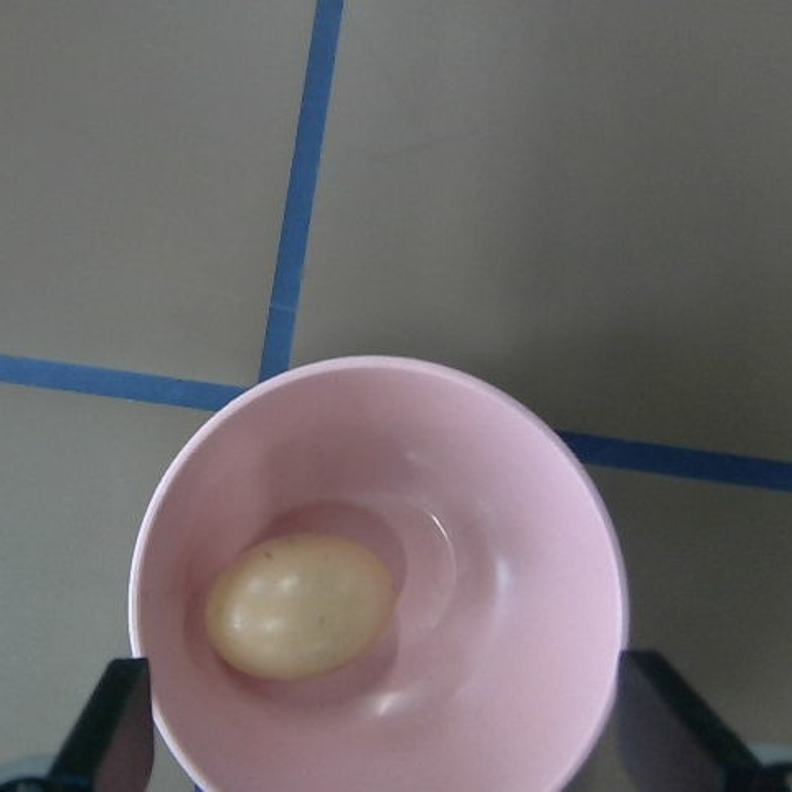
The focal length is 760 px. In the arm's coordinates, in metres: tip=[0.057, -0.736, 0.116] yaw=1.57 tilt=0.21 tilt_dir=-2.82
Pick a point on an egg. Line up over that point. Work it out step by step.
Egg: pixel (301, 606)
Spot straight below the gripper: (375, 606)
Gap right in the picture ~ -0.023 m
Gap up in the picture ~ 0.002 m
Picture right, in the arm's axes = (cos(yaw), sin(yaw)) = (cos(1.57), sin(1.57)) = (0.001, 1.000)
Picture up, in the arm's axes = (-sin(yaw), cos(yaw)) = (-1.000, 0.001)
Move = gap right * picture right + gap up * picture up = -0.023 * (0.001, 1.000) + 0.002 * (-1.000, 0.001) = (-0.002, -0.023) m
Target = tip + move = (0.057, -0.736) + (-0.002, -0.023) = (0.055, -0.759) m
Distance to move = sqrt((-0.002)**2 + (-0.023)**2) = 0.023 m
Lined up already (within 0.02 m)? 0.023 >= 0.02, so no
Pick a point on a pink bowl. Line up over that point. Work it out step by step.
Pink bowl: pixel (400, 454)
Spot straight below the gripper: (375, 606)
Gap right in the picture ~ 0.009 m
Gap up in the picture ~ 0.047 m
Picture right, in the arm's axes = (cos(yaw), sin(yaw)) = (cos(1.57), sin(1.57)) = (0.001, 1.000)
Picture up, in the arm's axes = (-sin(yaw), cos(yaw)) = (-1.000, 0.001)
Move = gap right * picture right + gap up * picture up = 0.009 * (0.001, 1.000) + 0.047 * (-1.000, 0.001) = (-0.047, 0.009) m
Target = tip + move = (0.057, -0.736) + (-0.047, 0.009) = (0.010, -0.727) m
Distance to move = sqrt((-0.047)**2 + 0.009**2) = 0.048 m
Lined up already (within 0.02 m)? 0.048 >= 0.02, so no
